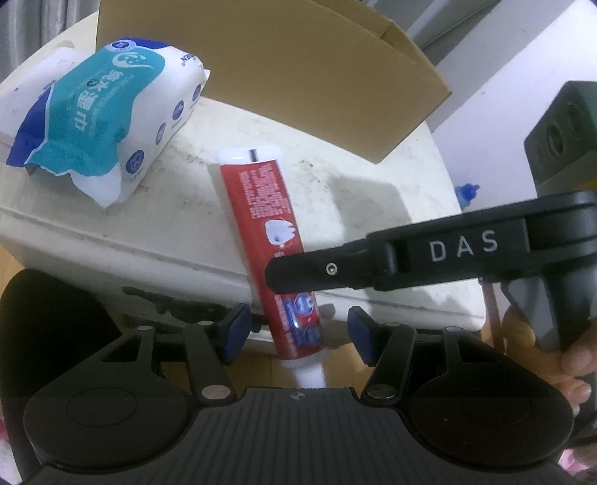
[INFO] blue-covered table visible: false
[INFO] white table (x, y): (365, 193)
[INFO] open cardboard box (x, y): (299, 63)
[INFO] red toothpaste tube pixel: (270, 219)
